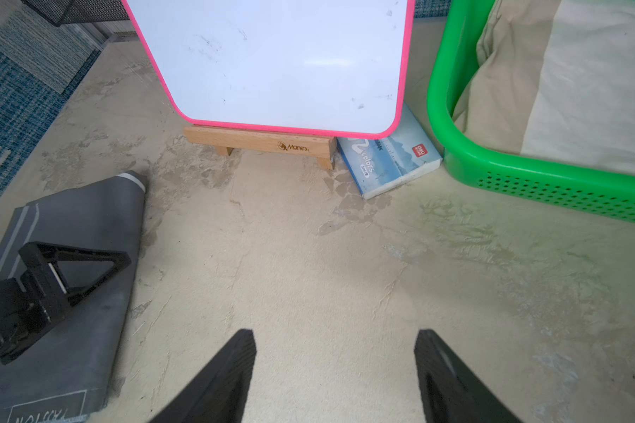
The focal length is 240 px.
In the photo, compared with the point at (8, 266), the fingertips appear lower.
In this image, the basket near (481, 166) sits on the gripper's right.
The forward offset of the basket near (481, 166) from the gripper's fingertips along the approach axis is 11.6 cm.
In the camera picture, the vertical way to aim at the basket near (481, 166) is up.
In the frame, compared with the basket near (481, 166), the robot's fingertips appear lower.
